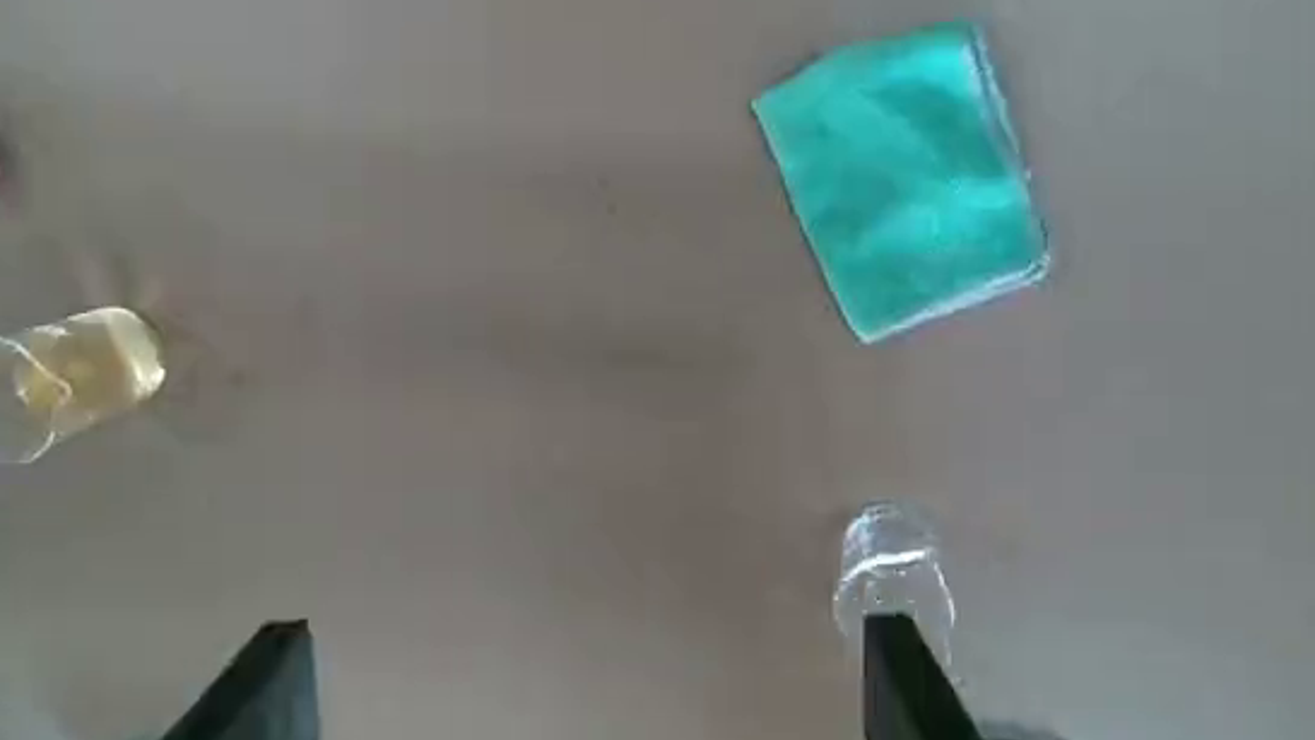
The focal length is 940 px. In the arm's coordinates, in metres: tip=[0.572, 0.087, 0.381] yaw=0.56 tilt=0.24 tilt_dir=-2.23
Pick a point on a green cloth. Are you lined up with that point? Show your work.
Green cloth: pixel (889, 136)
Going straight down, the gripper lands at: (788, 262)
Offset right in the picture: about 0.052 m
Offset up in the picture: about 0.069 m
Picture right, in the arm's axes = (cos(yaw), sin(yaw)) = (cos(0.56), sin(0.56)) = (0.847, 0.531)
Picture up, in the arm's axes = (-sin(yaw), cos(yaw)) = (-0.531, 0.847)
Move = offset right * picture right + offset up * picture up = 0.052 * (0.847, 0.531) + 0.069 * (-0.531, 0.847) = (0.007, 0.086) m
Goal = tip + move = (0.572, 0.087) + (0.007, 0.086) = (0.579, 0.173) m
Length of the move = sqrt(0.007^2 + 0.086^2) = 0.086 m
Lined up (within 0.02 m)? 0.086 >= 0.02, so no
